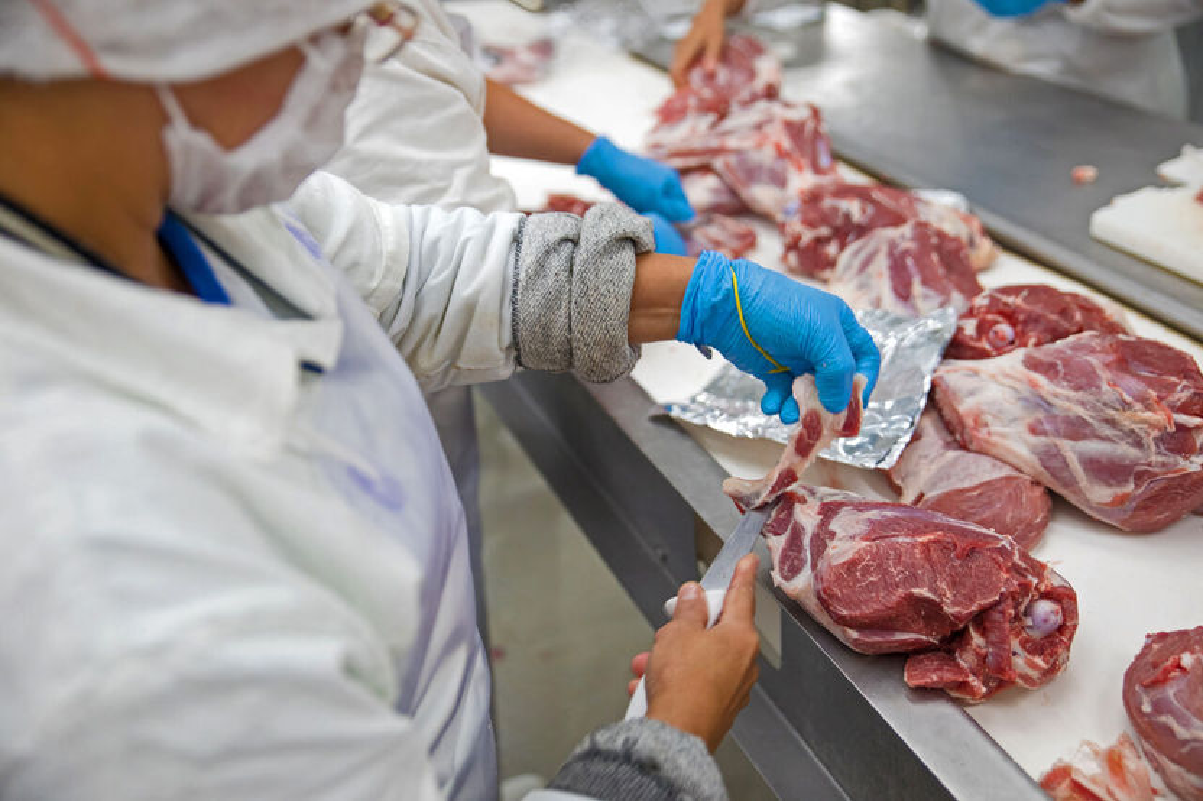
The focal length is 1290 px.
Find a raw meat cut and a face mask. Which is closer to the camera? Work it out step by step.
Raw meat cut: pixel (908, 576), depth ≈ 90.0 cm
Face mask: pixel (271, 142), depth ≈ 68.8 cm
Comparison: 68.8 < 90.0
Answer: face mask
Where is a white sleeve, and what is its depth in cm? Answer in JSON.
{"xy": [422, 276], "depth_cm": 96.3}
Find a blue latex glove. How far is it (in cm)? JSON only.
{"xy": [777, 331], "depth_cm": 98.2}
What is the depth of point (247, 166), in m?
0.68
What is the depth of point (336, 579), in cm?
67.7
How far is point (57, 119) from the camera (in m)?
0.62
